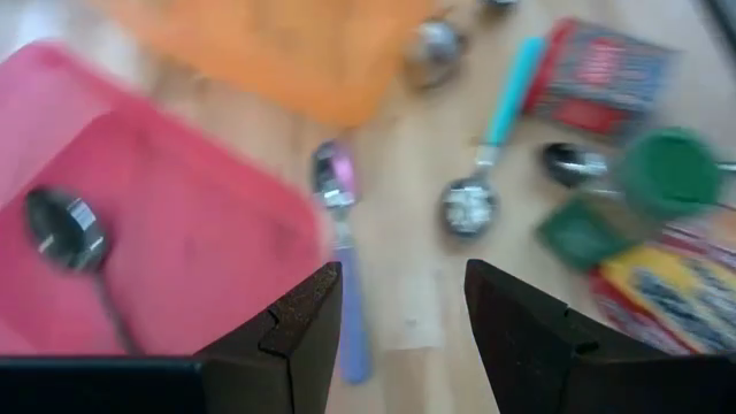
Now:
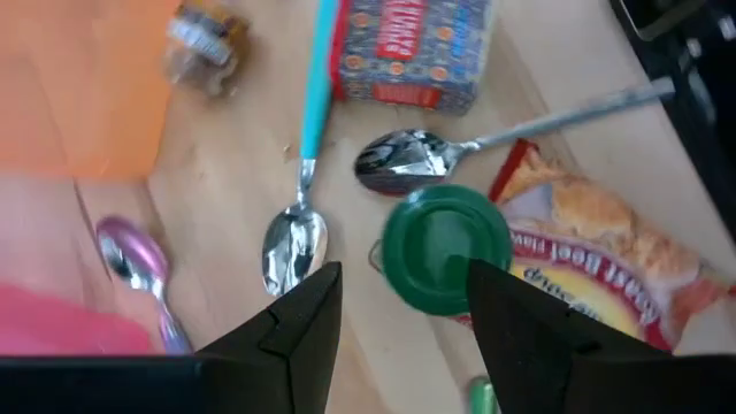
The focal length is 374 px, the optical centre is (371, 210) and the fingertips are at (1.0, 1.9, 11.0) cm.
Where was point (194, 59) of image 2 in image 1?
[431, 52]
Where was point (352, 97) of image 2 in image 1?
[536, 111]
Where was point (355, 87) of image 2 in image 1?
[547, 100]
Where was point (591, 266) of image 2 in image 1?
out of view
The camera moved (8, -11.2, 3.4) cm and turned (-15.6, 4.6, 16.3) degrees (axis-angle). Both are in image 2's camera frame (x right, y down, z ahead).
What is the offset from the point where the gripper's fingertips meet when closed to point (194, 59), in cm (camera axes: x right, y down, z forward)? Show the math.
In image 1: (431, 52)
Lens distortion: small
Corrected for the turn = (431, 52) rotated by (15.6, -4.6, -16.3) degrees = (338, -94)
Parallax in y = -94 − 59 = -153 px
Pixels from centre = -94 − 210 = -304 px
Depth = (focal length × move down − pixels from centre × move ahead) ÷ parallax = (374 × (-11.2) − (-304) × 3.4) ÷ (-153) = (-4188.8 − (-1033.6)) ÷ (-153) = -3155.2 ÷ (-153) = 20.6 cm
Right of the camera ≈ -9.9 cm
Down from the camera ≈ -8.5 cm
Offset = (right, down, depth) − fingertips = (-9.9, -8.5, 20.6) − (1.0, 1.9, 11.0) = (-10.9, -10.4, 9.6) cm
If I closed now, would that point be between the fingertips? no
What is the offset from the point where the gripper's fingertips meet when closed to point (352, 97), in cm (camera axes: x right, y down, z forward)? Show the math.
In image 1: (536, 111)
Lens distortion: small
Corrected for the turn = (536, 111) rotated by (15.6, -4.6, -16.3) degrees = (468, -48)
Parallax in y = -48 − 97 = -145 px
Pixels from centre = -48 − 210 = -258 px
Depth = (focal length × move down − pixels from centre × move ahead) ÷ parallax = (374 × (-11.2) − (-258) × 3.4) ÷ (-145) = (-4188.8 − (-877.2)) ÷ (-145) = -3311.6 ÷ (-145) = 22.8 cm
Right of the camera = (x − centre x) × depth ÷ focal length = (352 − 371) × 22.8 ÷ 374 = -1.2 cm
Down from the camera = (y − centre y) × depth ÷ focal length = (97 − 210) × 22.8 ÷ 374 = -6.9 cm
Offset = (right, down, depth) − fingertips = (-1.2, -6.9, 22.8) − (1.0, 1.9, 11.0) = (-2.2, -8.8, 11.8) cm
If I closed now, would that point be between the fingertips? no
